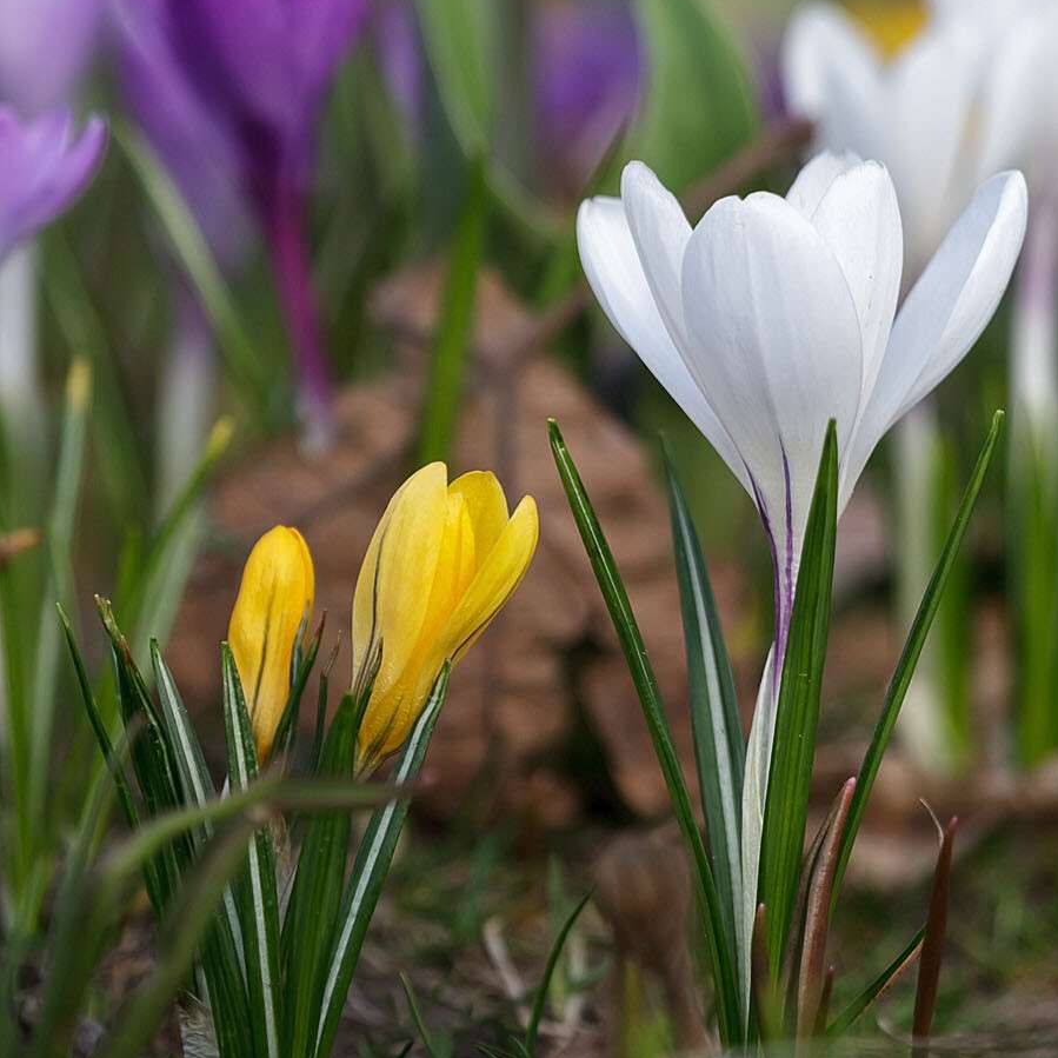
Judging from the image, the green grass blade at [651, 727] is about 8.4 cm long.
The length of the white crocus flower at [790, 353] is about 10.4 cm.
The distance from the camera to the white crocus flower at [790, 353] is 34.3 cm.
